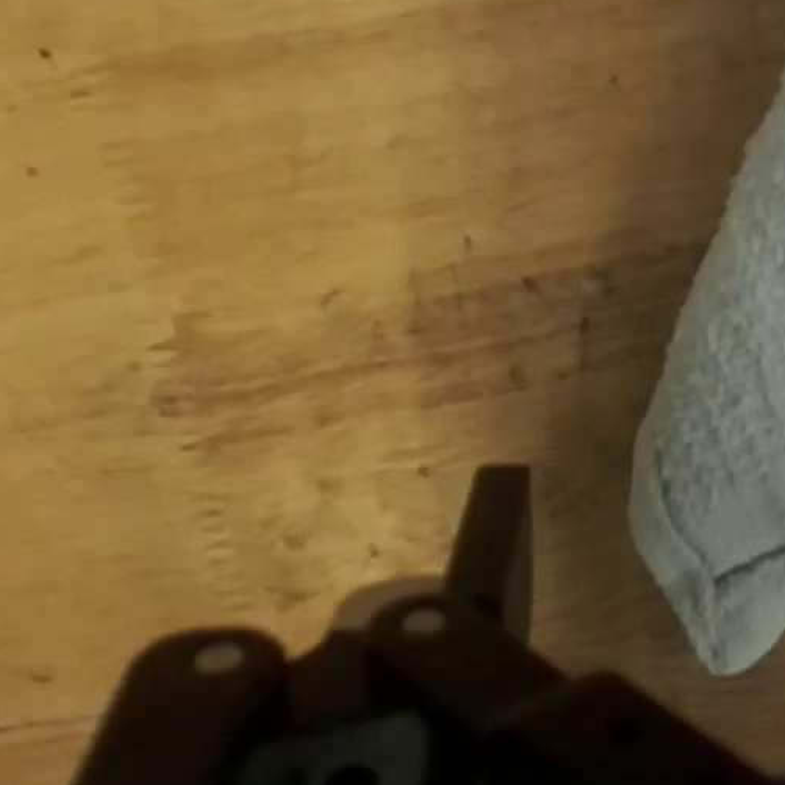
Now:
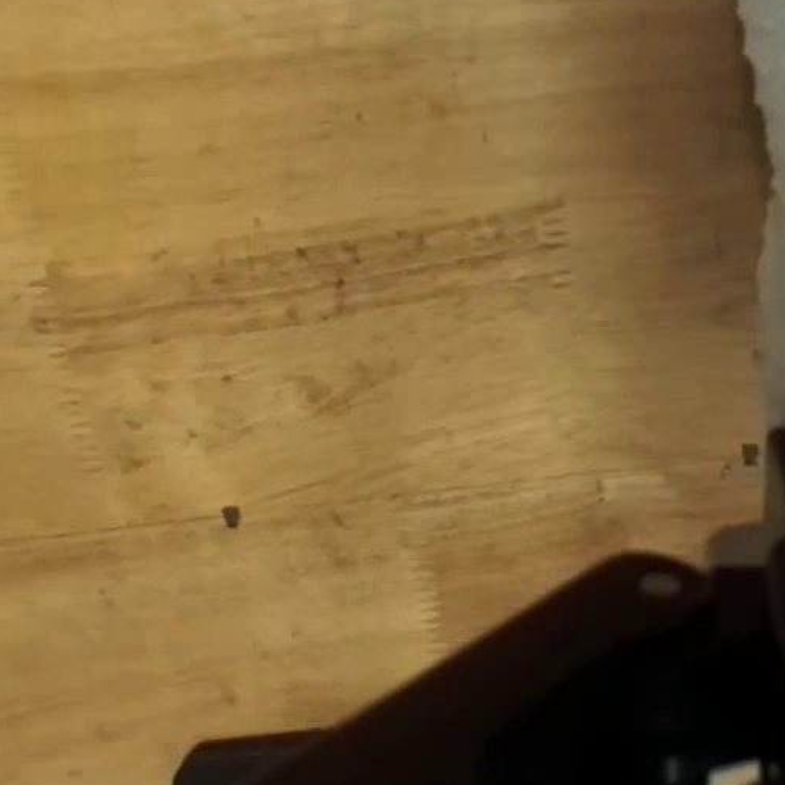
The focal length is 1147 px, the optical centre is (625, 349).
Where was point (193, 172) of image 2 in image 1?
[378, 176]
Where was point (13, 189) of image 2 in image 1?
[131, 215]
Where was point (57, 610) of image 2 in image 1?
out of view
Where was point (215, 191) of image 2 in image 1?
[408, 202]
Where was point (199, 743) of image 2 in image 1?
out of view
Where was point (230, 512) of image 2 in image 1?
hidden
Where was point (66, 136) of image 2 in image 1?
[204, 135]
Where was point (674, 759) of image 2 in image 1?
on the gripper
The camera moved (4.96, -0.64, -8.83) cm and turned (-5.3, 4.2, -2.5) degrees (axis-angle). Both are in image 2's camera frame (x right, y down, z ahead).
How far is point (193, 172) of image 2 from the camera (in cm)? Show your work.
In image 1: (378, 176)
Lens distortion: small
Corrected for the turn = (378, 176) rotated by (5.3, -4.2, 2.5) degrees = (293, 48)
Disparity in y = 48 − 172 = -124 px
Pixels from centre = 48 − 349 = -301 px
Depth = (focal length × move down − pixels from centre × move ahead) / disparity = (1147 × (-0.64) − (-301) × (-8.83)) / (-124) = (-734.08 − 2657.83) / (-124) = -3391.91 / (-124) = 27.4 cm
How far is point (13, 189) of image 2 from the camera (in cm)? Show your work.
In image 1: (131, 215)
Lens distortion: small
Corrected for the turn = (131, 215) rotated by (5.3, -4.2, 2.5) degrees = (28, 75)
Disparity in y = 75 − 189 = -114 px
Pixels from centre = 75 − 349 = -274 px
Depth = (focal length × move down − pixels from centre × move ahead) / disparity = (1147 × (-0.64) − (-274) × (-8.83)) / (-114) = (-734.08 − 2419.42) / (-114) = -3153.5 / (-114) = 27.7 cm
